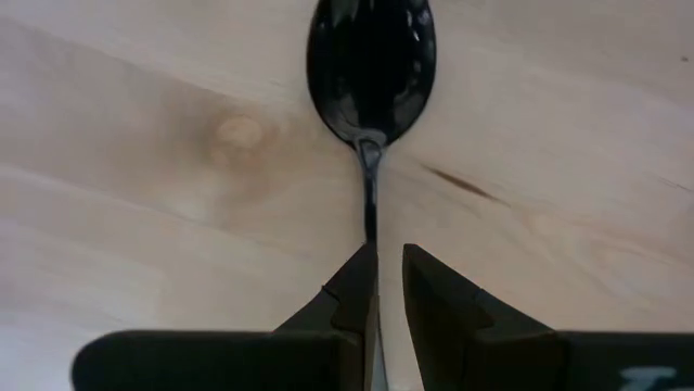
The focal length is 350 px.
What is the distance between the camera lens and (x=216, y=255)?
0.445 feet

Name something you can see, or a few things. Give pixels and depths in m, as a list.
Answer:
- dark spoon [371, 65]: 0.111 m

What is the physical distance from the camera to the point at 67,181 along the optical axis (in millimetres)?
130

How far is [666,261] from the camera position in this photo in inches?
5.27

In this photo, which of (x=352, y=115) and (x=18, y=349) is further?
(x=18, y=349)

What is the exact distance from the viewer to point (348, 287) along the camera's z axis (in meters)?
0.07

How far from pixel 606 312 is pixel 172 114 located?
18.3 cm

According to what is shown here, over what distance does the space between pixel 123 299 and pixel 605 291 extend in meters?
0.19

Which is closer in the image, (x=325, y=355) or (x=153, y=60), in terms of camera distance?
(x=325, y=355)

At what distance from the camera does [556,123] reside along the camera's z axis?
124 mm

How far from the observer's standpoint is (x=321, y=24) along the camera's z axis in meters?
0.11

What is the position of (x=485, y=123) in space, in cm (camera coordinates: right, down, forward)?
(4.8, -2.7, 12.4)

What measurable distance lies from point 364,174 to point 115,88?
0.305ft

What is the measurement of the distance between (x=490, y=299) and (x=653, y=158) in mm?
105

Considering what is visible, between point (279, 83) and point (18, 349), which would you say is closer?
point (279, 83)

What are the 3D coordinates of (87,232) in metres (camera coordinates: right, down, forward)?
(-0.101, 0.013, 0.134)

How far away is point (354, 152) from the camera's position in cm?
12.7

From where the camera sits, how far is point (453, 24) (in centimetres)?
11.7
